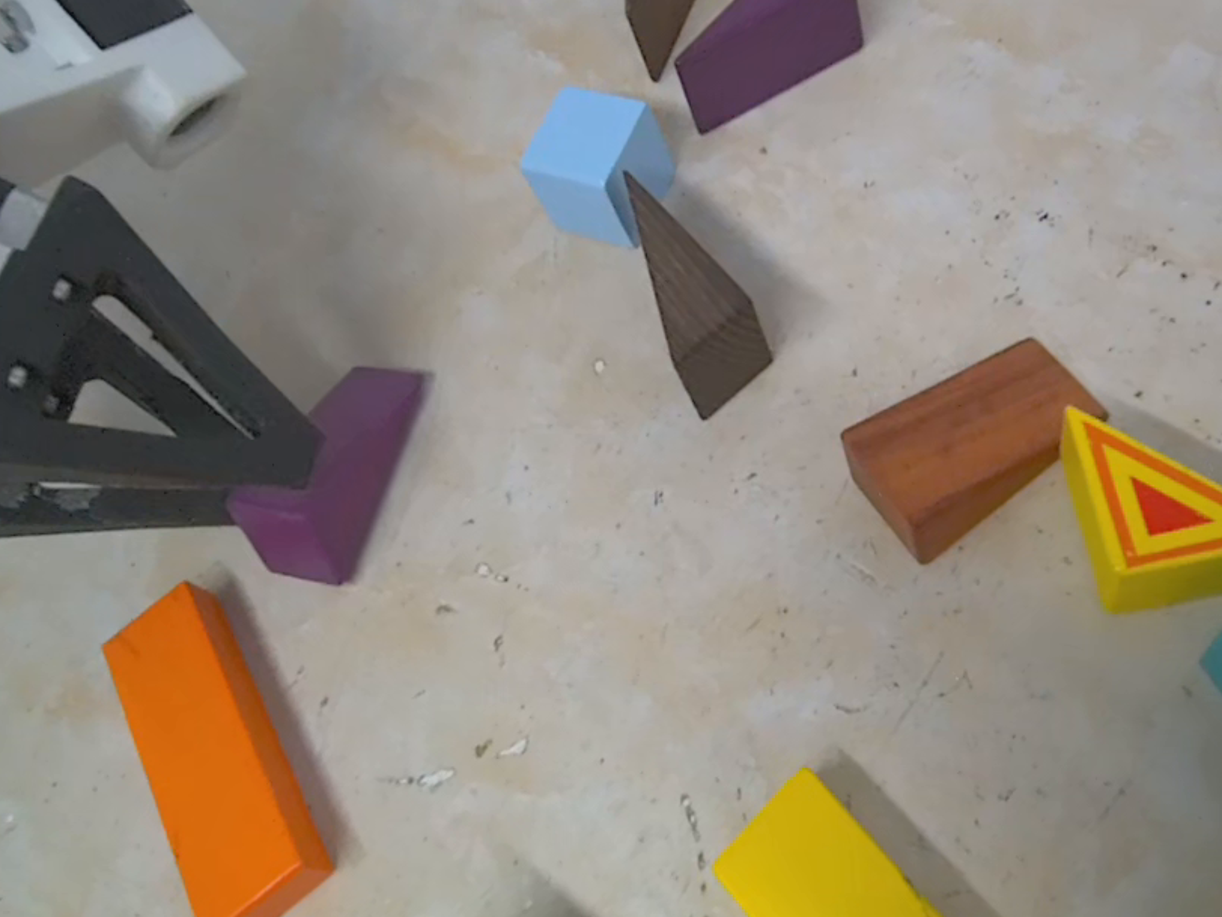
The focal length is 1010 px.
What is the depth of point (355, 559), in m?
0.28
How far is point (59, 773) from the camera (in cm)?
28.1
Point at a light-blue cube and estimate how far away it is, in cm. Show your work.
Location: (596, 136)
Edges: (565, 227), (636, 99)
Span in the image = sqrt((636 - 565)^2 + (227 - 99)^2) = 146 px
Physical span: about 4.1 cm
Depth = focal length * physical span / span in the image = 1010 * 4.1 / 146 = 28.4 cm
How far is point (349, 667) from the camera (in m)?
0.27
